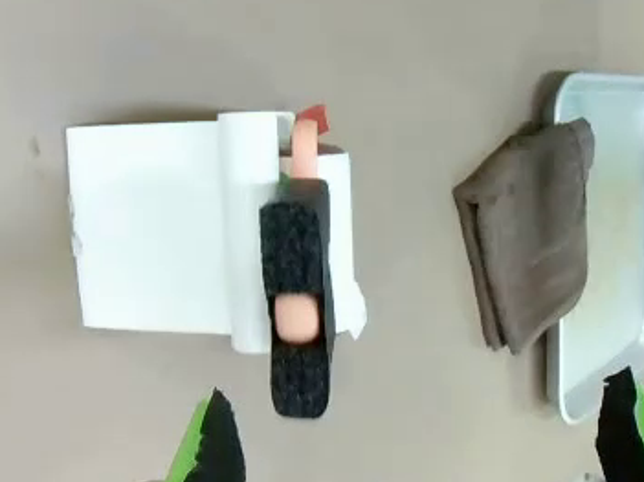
distance camera the surface at (523, 83)
Reply in plain English.

The surface at (523, 83) sits about 0.569 metres away.

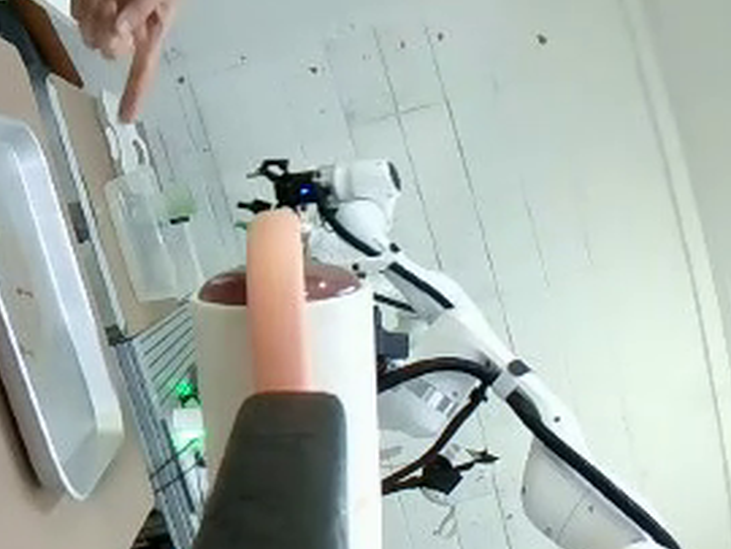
distance camera the surface at (629, 461)
Reply in plain English.

The surface at (629, 461) sits about 3.999 metres away.

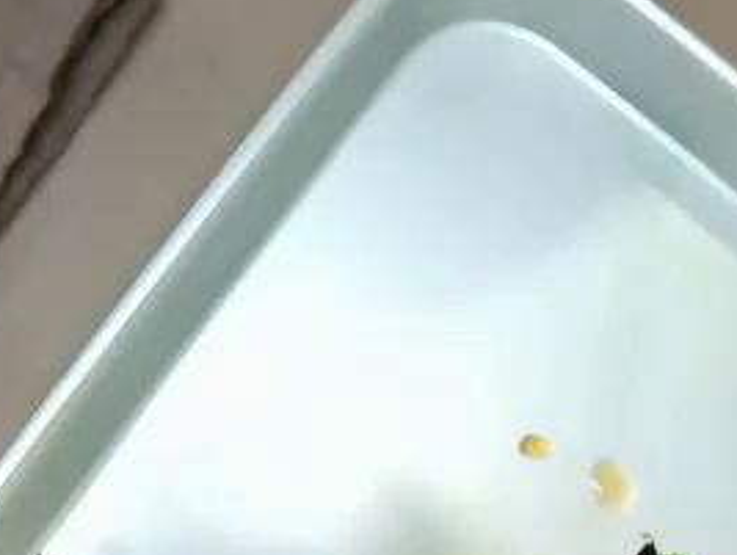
distance camera the surface at (669, 404)
Reply in plain English.

The surface at (669, 404) sits about 0.269 metres away.

